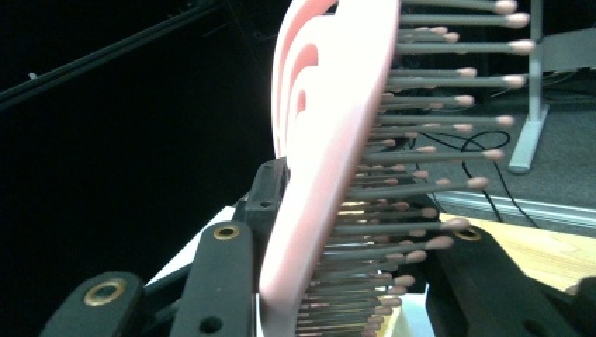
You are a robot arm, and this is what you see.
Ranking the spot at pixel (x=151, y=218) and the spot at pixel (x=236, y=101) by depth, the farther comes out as the spot at pixel (x=236, y=101).
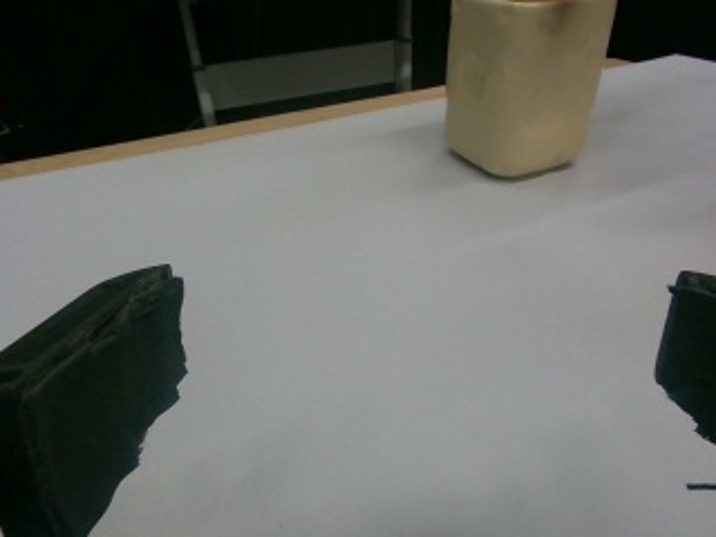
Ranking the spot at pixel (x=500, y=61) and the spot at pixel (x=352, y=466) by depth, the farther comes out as the spot at pixel (x=500, y=61).
